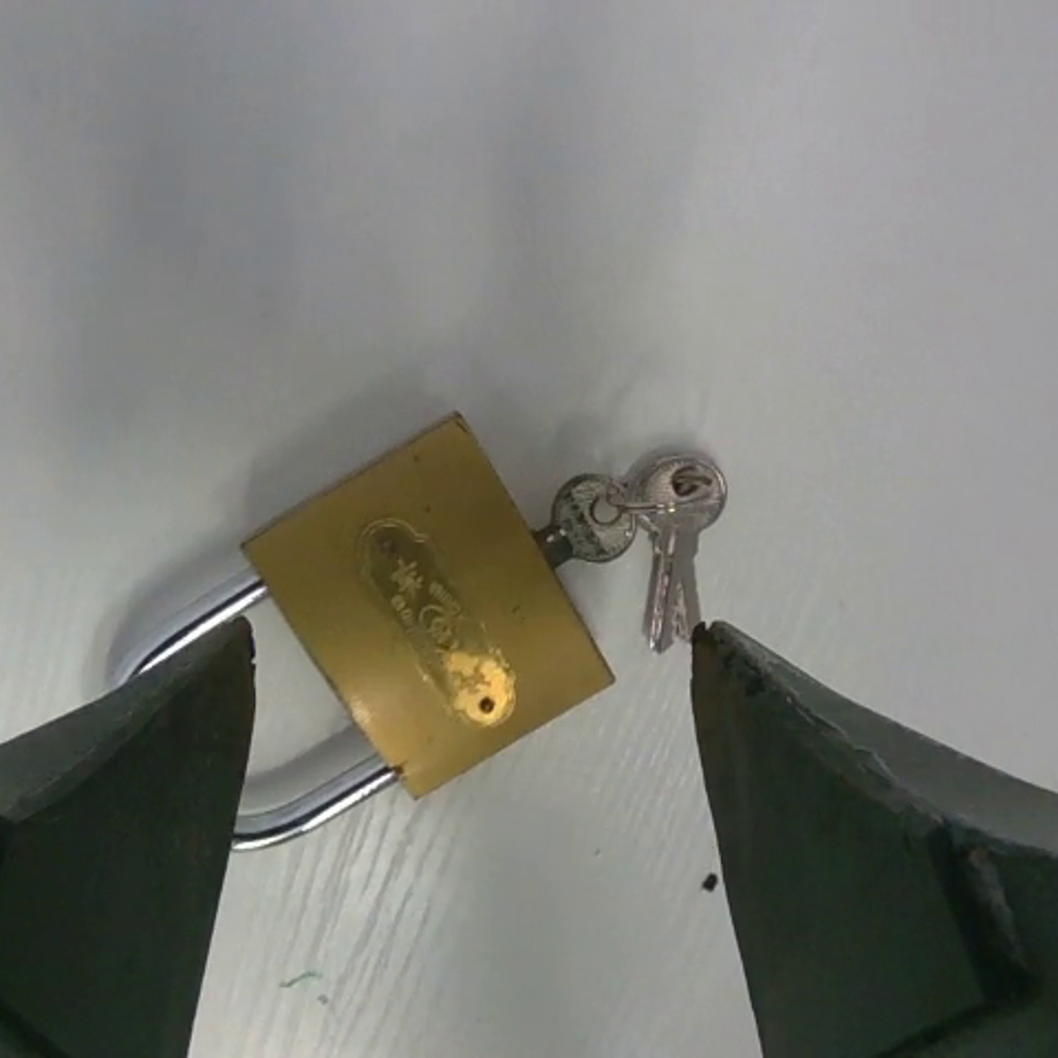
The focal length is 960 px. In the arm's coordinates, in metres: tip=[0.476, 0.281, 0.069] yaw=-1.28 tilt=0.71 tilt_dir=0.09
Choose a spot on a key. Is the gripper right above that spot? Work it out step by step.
Key: at (675, 483)
Where the gripper would land: (440, 581)
Offset right in the picture ≈ 0.054 m
Offset up in the picture ≈ 0.015 m
Picture right, in the arm's axes = (cos(yaw), sin(yaw)) = (cos(-1.28), sin(-1.28)) = (0.287, -0.958)
Picture up, in the arm's axes = (-sin(yaw), cos(yaw)) = (0.958, 0.287)
Move = offset right · picture right + offset up · picture up = 0.054 · (0.287, -0.958) + 0.015 · (0.958, 0.287) = (0.030, -0.047) m
Goal = tip + move = (0.476, 0.281) + (0.030, -0.047) = (0.506, 0.234) m
Distance to move = √(0.030² + (-0.047)²) = 0.056 m
Lined up (within 0.02 m)? 0.056 ≥ 0.02, so no
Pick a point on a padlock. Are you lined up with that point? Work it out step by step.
Padlock: at (404, 571)
Where the gripper would land: (440, 581)
Offset right in the picture ≈ -0.007 m
Offset up in the picture ≈ 0.002 m
Picture right, in the arm's axes = (cos(yaw), sin(yaw)) = (cos(-1.28), sin(-1.28)) = (0.287, -0.958)
Picture up, in the arm's axes = (-sin(yaw), cos(yaw)) = (0.958, 0.287)
Move = offset right · picture right + offset up · picture up = -0.007 · (0.287, -0.958) + 0.002 · (0.958, 0.287) = (0.000, 0.007) m
Goal = tip + move = (0.476, 0.281) + (0.000, 0.007) = (0.476, 0.288) m
Distance to move = √(0.000² + 0.007²) = 0.007 m
Lined up (within 0.02 m)? 0.007 < 0.02, so yes
